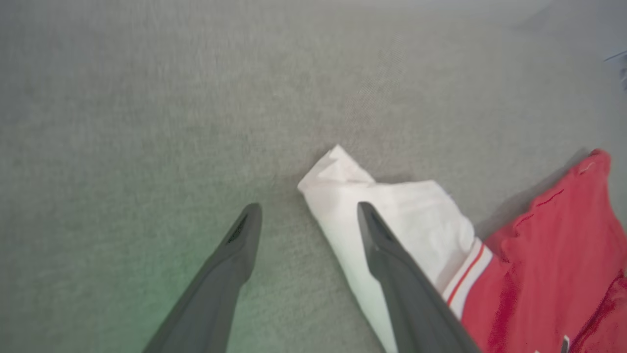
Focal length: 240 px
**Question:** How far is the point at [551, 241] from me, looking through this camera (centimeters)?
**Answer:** Around 23.0 cm.

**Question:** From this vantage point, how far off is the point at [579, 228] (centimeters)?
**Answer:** About 25.9 cm from the camera.

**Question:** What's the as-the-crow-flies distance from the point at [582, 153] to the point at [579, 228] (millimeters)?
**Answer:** Best guess: 116 mm.

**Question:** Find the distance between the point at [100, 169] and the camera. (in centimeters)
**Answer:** Approximately 13.0 cm.

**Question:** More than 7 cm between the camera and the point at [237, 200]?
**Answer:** yes

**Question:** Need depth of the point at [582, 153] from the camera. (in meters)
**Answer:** The point at [582, 153] sits about 0.306 m away.

